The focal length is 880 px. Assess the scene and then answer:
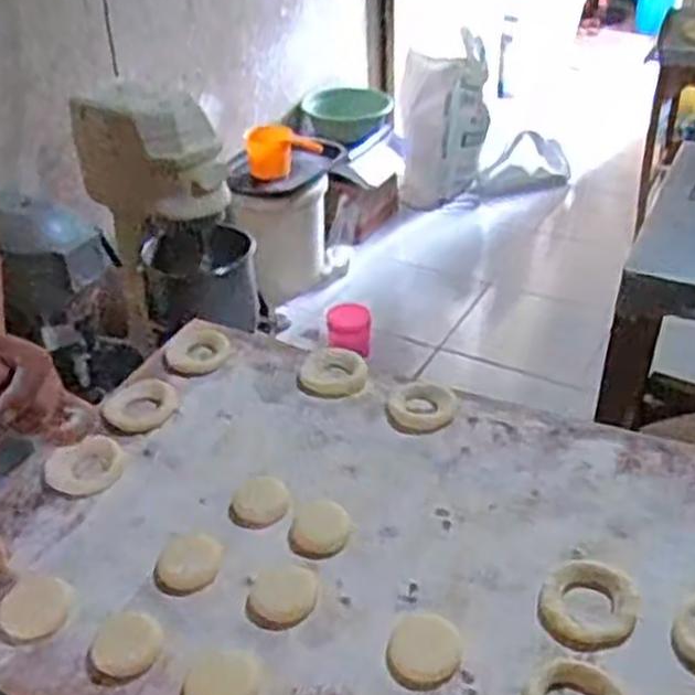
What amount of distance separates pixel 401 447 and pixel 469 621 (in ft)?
0.642

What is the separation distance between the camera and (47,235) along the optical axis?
5.713ft

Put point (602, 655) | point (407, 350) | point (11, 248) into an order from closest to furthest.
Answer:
point (602, 655)
point (11, 248)
point (407, 350)

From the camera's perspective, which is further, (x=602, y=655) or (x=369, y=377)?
(x=369, y=377)

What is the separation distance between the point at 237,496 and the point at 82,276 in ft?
4.157

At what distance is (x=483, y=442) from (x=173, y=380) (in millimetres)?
305

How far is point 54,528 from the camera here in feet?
2.281

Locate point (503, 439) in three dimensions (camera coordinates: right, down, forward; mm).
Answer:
(135, 80, 763)

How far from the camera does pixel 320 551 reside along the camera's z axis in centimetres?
66.5

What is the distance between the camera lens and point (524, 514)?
0.690 metres

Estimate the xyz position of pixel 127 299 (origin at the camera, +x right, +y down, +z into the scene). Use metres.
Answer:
(-0.502, -0.109, 1.999)

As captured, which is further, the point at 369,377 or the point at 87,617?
the point at 369,377

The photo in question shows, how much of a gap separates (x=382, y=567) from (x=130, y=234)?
1756mm

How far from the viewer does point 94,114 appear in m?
2.008

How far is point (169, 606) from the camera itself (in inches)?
24.78

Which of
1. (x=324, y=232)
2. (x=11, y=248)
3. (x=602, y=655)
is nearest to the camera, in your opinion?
(x=602, y=655)

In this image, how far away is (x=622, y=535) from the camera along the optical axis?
66.4cm

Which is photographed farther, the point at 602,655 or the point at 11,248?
the point at 11,248

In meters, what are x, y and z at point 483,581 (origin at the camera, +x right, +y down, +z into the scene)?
(0.098, 0.169, 0.633)

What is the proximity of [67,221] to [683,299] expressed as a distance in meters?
1.158

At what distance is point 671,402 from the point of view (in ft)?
6.333

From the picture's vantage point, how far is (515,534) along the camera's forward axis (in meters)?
0.674

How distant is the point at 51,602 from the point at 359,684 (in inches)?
9.26
